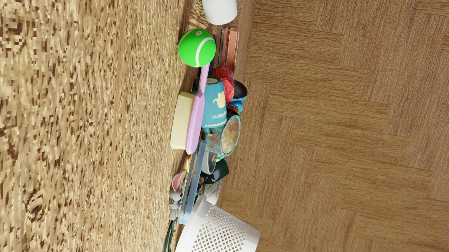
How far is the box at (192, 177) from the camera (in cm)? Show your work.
Opposite edges: (201, 139), (183, 224)
Actual span ≈ 20.6 cm
Apparent span = √((201 − 183)² + (224 − 139)²) = 87 px
Focal length ≈ 320 px
Depth = focal length × actual span / apparent span = 320 × 20.6 / 87 = 75.8 cm
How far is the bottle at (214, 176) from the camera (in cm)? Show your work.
Opposite edges: (199, 183), (227, 164)
Actual span ≈ 11.6 cm
Apparent span = √((227 − 199)² + (183 − 164)²) = 34 px
Depth = focal length × actual span / apparent span = 320 × 11.6 / 34 = 109.2 cm
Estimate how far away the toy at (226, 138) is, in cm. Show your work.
Opposite edges: (233, 114), (219, 160)
Actual span ≈ 15.5 cm
Apparent span = √((233 − 219)² + (160 − 114)²) = 48 px
Depth = focal length × actual span / apparent span = 320 × 15.5 / 48 = 103.3 cm
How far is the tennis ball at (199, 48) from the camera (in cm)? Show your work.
Opposite edges: (196, 28), (196, 67)
Actual span ≈ 6.8 cm
Apparent span = 67 − 28 = 39 px
Depth = focal length × actual span / apparent span = 320 × 6.8 / 39 = 55.8 cm
